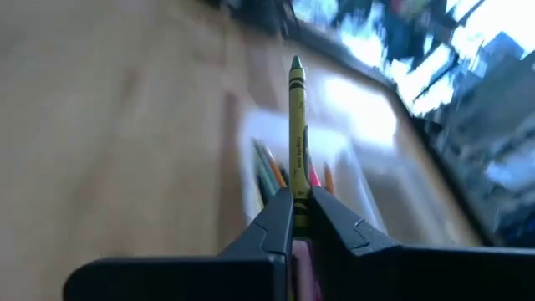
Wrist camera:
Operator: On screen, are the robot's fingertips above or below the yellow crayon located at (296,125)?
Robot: Below.
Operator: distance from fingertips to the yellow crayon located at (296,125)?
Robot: About 0.03m.
